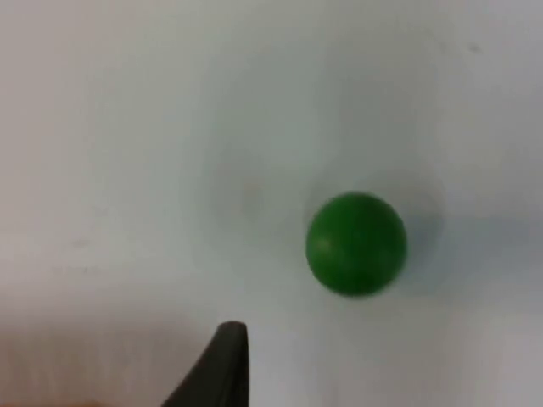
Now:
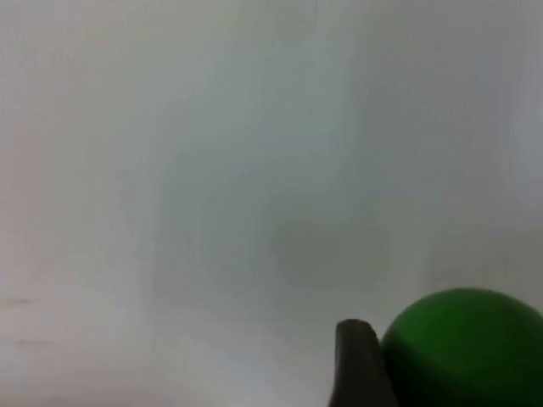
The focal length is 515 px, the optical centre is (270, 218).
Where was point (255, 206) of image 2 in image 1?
[233, 166]
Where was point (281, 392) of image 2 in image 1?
[255, 287]
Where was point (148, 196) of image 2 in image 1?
[163, 163]
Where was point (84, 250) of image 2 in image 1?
[122, 200]
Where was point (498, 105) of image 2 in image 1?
[388, 92]
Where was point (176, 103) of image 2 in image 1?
[178, 101]
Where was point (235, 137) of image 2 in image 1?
[218, 122]
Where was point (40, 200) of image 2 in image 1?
[91, 169]
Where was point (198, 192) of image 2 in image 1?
[195, 159]
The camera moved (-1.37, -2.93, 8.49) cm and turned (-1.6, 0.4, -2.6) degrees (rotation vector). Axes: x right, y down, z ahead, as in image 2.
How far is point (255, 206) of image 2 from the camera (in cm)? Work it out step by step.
Match in image 1: (233, 166)
Lens distortion: small
With the camera's turn undone = (233, 166) rotated by (1.6, -0.4, 2.6) degrees = (232, 150)
Disparity in y = 150 - 206 = -56 px
Pixels from centre = 150 - 218 = -68 px
Depth = (focal length × move down - pixels from centre × move ahead) / disparity = (515 × (-2.93) - (-68) × 8.49) / (-56) = (-1508.95 - (-577.32)) / (-56) = -931.63 / (-56) = 16.6 cm
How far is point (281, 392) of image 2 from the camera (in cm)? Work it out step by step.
Match in image 1: (255, 287)
Lens distortion: small
With the camera's turn undone = (255, 287) rotated by (1.6, -0.4, 2.6) degrees = (249, 272)
Disparity in y = 272 - 392 = -120 px
Pixels from centre = 272 - 218 = 54 px
Depth = (focal length × move down - pixels from centre × move ahead) / disparity = (515 × (-2.93) - 54 × 8.49) / (-120) = (-1508.95 - 458.46) / (-120) = -1967.41 / (-120) = 16.4 cm
